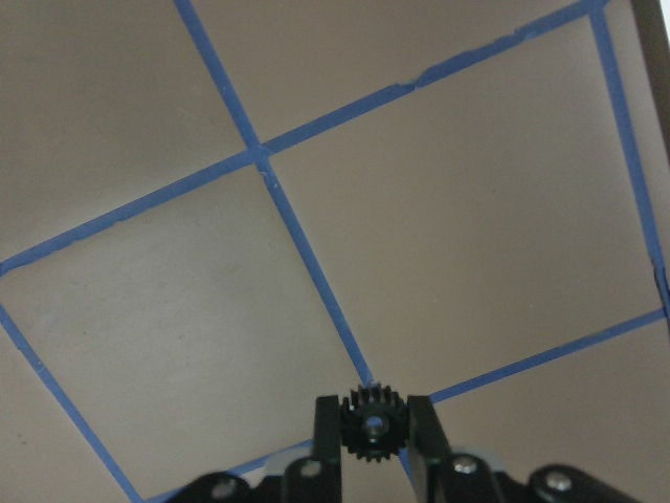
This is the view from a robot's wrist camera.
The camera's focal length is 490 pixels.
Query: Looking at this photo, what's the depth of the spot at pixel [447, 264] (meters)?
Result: 0.365m.
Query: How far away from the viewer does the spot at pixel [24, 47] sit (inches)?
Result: 12.3in.
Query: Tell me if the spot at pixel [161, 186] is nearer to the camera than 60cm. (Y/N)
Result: Y.
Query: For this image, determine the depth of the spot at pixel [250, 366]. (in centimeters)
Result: 39.2cm.
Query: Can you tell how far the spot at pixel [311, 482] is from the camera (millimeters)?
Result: 108mm.
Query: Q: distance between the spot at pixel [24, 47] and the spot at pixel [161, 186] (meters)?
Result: 0.120m.
